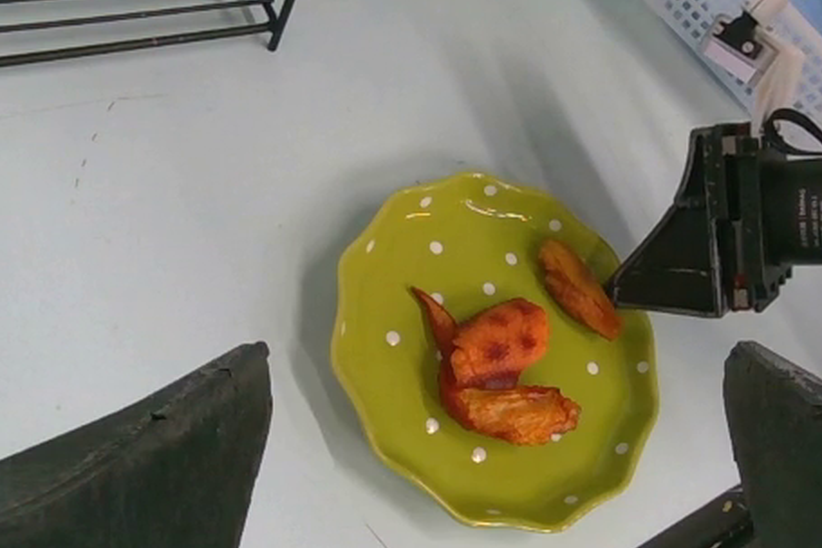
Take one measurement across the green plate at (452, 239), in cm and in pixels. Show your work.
Physical span ≈ 19.2 cm
Edges: (415, 188), (575, 518)
Apparent span = √((575 - 415)² + (518 - 188)²) = 367 px
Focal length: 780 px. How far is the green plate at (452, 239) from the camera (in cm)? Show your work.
Depth = focal length × physical span / apparent span = 780 × 19.2 / 367 = 40.8 cm
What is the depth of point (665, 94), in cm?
59.7
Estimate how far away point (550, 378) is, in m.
0.434
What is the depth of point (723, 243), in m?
0.409
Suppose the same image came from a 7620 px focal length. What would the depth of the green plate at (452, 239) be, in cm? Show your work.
Depth = focal length × physical span / apparent span = 7620 × 19.2 / 367 = 398.6 cm
